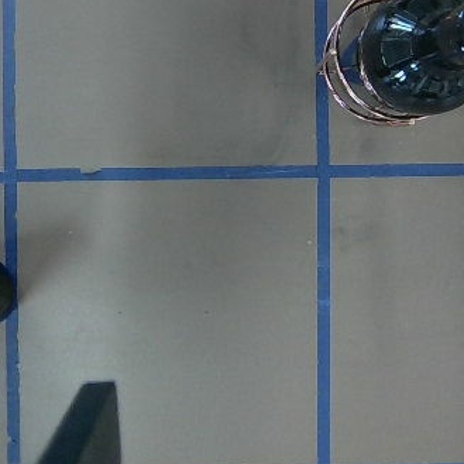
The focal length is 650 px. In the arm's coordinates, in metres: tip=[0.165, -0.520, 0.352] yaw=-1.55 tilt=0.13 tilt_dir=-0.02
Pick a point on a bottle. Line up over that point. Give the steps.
Bottle: at (428, 45)
Where the gripper would land: (279, 242)
Offset right in the picture ≈ 0.070 m
Offset up in the picture ≈ 0.117 m
Picture right, in the arm's axes = (cos(yaw), sin(yaw)) = (cos(-1.55), sin(-1.55)) = (0.021, -1.000)
Picture up, in the arm's axes = (-sin(yaw), cos(yaw)) = (1.000, 0.021)
Move = offset right × picture right + offset up × picture up = 0.070 × (0.021, -1.000) + 0.117 × (1.000, 0.021) = (0.118, -0.068) m
Target = tip + move = (0.165, -0.520) + (0.118, -0.068) = (0.283, -0.588) m
Length of the move = √(0.118² + (-0.068)²) = 0.136 m
Lined up already (within 0.02 m)? 0.136 ≥ 0.02, so no
